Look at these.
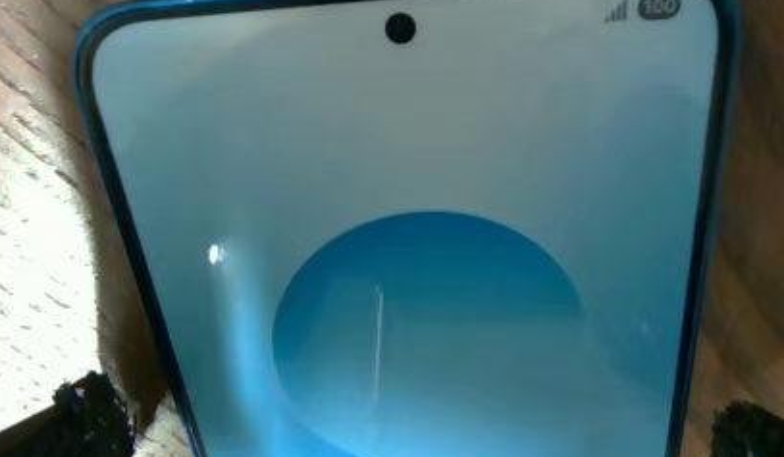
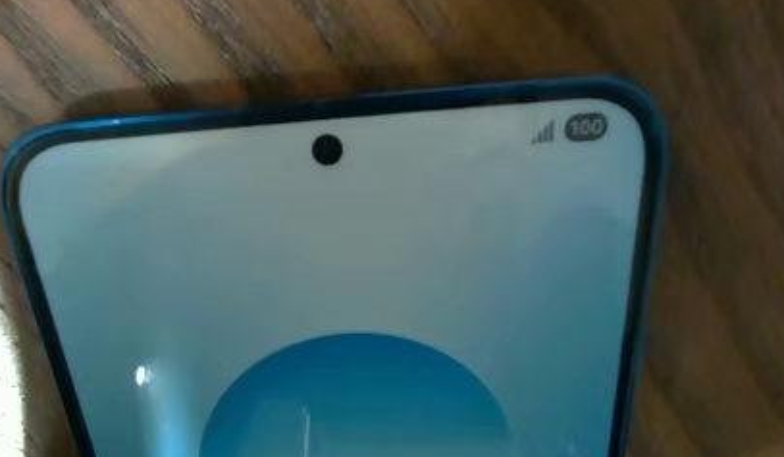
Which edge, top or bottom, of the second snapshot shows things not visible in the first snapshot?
top
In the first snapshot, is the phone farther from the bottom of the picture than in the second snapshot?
yes
